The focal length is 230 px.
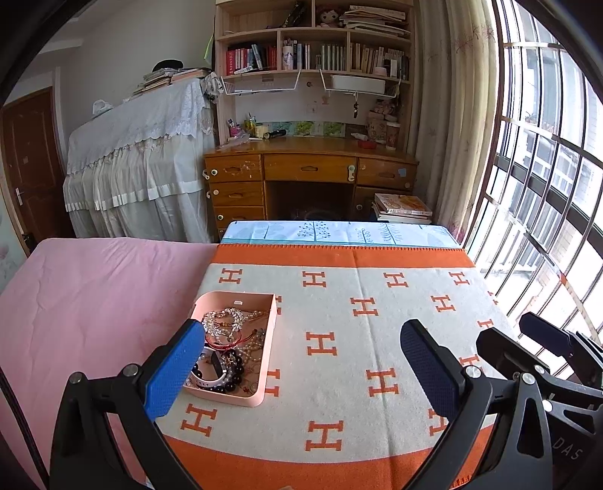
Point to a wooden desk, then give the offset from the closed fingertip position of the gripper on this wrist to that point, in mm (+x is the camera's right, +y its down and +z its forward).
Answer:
(309, 170), offset (49, -482, 1024)

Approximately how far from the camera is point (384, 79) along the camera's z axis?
38.89 inches

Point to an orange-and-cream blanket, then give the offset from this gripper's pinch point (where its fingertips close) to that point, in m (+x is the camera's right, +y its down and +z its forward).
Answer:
(358, 339), offset (0.095, 0.101, 0.220)

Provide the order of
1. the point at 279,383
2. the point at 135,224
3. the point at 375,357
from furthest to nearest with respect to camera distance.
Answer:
the point at 135,224 > the point at 375,357 > the point at 279,383

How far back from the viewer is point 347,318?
1.266ft

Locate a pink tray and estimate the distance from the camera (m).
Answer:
(253, 398), 0.242 m

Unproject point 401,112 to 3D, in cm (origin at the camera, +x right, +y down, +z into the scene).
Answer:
(65.8, -92.7, 119.3)

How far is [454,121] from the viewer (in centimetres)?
64.6

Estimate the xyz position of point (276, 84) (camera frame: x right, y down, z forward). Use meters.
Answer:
(-0.164, -1.180, 1.272)

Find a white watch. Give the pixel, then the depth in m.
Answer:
(205, 383), 0.256 m

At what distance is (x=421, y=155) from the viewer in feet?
3.449

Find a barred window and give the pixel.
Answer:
[535,189]

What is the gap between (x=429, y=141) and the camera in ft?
3.145

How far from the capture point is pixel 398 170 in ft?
3.592

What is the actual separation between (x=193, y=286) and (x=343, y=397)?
0.515 m

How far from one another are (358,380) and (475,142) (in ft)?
2.753

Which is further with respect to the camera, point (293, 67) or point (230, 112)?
point (230, 112)

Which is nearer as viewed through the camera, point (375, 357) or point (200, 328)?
point (200, 328)

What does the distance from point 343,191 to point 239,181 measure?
2.160 feet

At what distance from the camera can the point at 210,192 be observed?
4.150 feet

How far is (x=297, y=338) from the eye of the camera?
35.7 cm

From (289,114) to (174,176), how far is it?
0.892m
